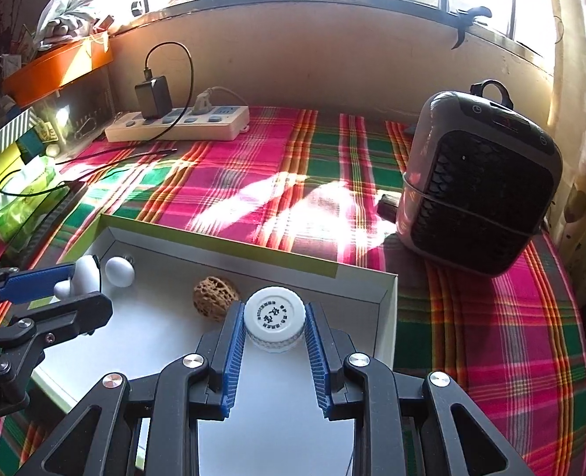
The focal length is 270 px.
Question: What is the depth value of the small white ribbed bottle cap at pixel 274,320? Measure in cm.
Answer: around 10.8 centimeters

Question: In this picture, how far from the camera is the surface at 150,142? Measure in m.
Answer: around 0.354 meters

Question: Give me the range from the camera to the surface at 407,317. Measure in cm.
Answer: around 17.3 centimeters

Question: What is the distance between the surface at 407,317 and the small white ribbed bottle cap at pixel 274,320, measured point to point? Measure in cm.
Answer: around 11.2 centimeters

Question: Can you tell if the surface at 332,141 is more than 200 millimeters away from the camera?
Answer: yep

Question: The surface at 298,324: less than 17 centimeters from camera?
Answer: yep

